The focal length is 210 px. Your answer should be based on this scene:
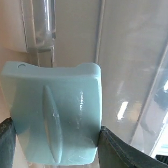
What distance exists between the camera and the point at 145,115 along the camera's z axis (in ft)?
0.527

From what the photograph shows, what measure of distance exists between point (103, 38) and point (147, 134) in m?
0.096

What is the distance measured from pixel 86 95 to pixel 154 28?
0.049 m

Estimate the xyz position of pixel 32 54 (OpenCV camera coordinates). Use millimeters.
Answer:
(-31, -17, 124)

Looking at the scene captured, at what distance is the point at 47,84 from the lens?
4.23 inches

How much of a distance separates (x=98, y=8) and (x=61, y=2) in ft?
0.063

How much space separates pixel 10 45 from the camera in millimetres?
120

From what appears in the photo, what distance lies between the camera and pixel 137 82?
0.141 meters

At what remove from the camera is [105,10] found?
111 mm

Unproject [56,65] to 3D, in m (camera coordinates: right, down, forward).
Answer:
(-0.018, -0.012, 0.132)

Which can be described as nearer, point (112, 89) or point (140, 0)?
point (140, 0)

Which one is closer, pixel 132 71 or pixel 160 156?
pixel 132 71

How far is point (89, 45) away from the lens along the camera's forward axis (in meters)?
0.122

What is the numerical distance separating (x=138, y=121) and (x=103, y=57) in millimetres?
65

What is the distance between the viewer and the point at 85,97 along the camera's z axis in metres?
0.113

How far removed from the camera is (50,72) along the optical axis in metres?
0.108

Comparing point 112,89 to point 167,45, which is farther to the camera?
point 112,89
